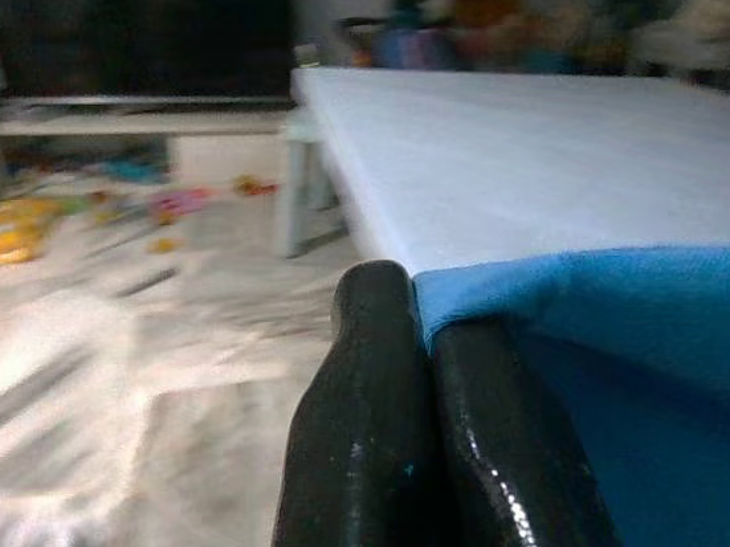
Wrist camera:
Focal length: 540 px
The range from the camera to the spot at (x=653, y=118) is 79.5 centimetres.
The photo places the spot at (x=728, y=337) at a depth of 7.6 centimetres.
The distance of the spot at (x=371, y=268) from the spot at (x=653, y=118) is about 86.7 centimetres.
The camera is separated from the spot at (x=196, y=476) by 102.7 centimetres.
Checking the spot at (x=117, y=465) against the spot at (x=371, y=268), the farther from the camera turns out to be the spot at (x=117, y=465).
